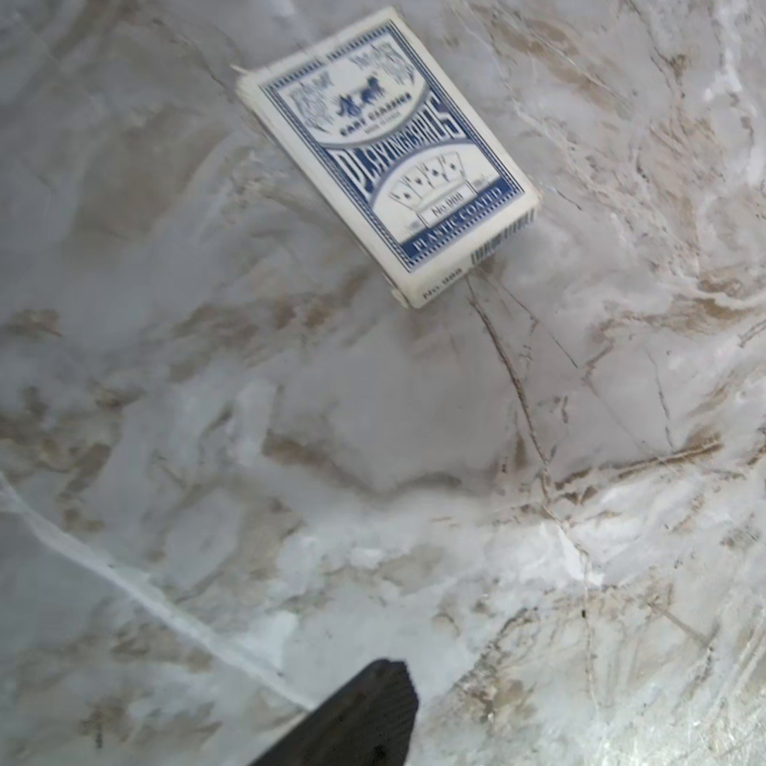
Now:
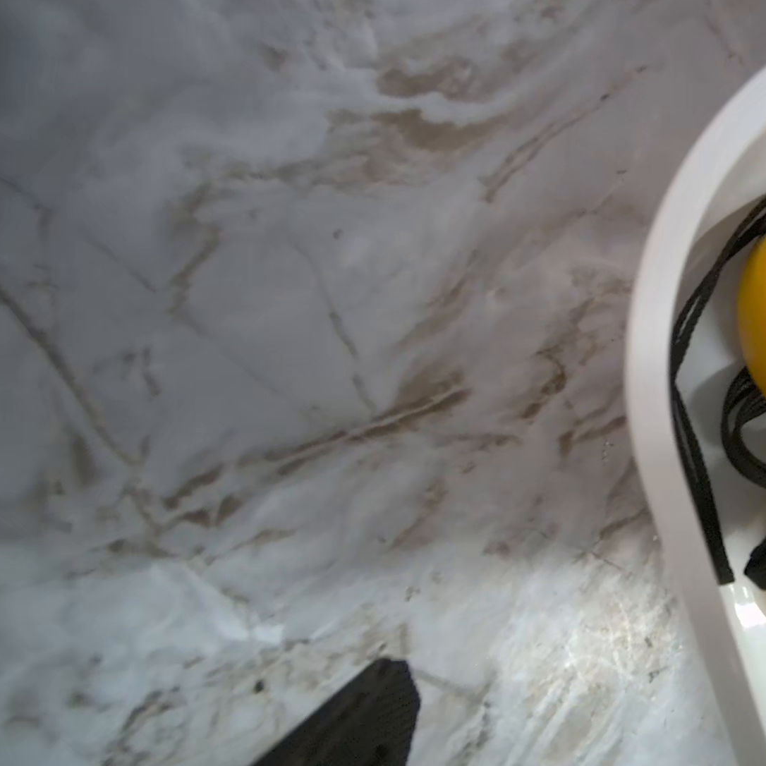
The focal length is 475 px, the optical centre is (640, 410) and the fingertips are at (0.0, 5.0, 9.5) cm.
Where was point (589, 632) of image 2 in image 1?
out of view
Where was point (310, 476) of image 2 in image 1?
[634, 481]
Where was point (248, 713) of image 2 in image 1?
[573, 632]
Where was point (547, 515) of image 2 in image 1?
[756, 525]
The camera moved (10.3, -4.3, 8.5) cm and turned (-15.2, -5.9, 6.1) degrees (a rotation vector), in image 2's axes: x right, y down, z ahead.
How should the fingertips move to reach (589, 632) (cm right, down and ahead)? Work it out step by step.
In image 1: out of view, so can't triangulate
Depth ≈ 13.7 cm
Right of the camera ≈ -1.5 cm
Down from the camera ≈ 6.0 cm
Offset = (right, down, depth) - fingertips = (-1.5, 6.0, 13.7) - (0.0, 5.0, 9.5) = (-1.5, 1.0, 4.2) cm
Is that point where the fingertips would close? no
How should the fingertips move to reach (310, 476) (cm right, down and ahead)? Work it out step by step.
In image 1: (634, 481)
Lens distortion: small
Without the rotation = (634, 481) rotated by (15.2, 5.9, -6.1) degrees = (684, 352)
Shift in x = 684 - 310 = 374 px
Pixels from centre = 684 - 640 = 44 px
Depth = (focal length · move right - pixels from centre · move ahead) / shift = (475 · 10.3 - 44 · 8.5) / 374 = (4892.5 - 374) / 374 = 4518.5 / 374 = 12.1 cm
Right of the camera = (x - centre x) · depth / focal length = (310 - 640) · 12.1 / 475 = -8.4 cm
Down from the camera = (y - centre y) · depth / focal length = (476 - 410) · 12.1 / 475 = 1.7 cm
Offset = (right, down, depth) - fingertips = (-8.4, 1.7, 12.1) - (0.0, 5.0, 9.5) = (-8.4, -3.3, 2.6) cm
Is that point where the fingertips would close? no
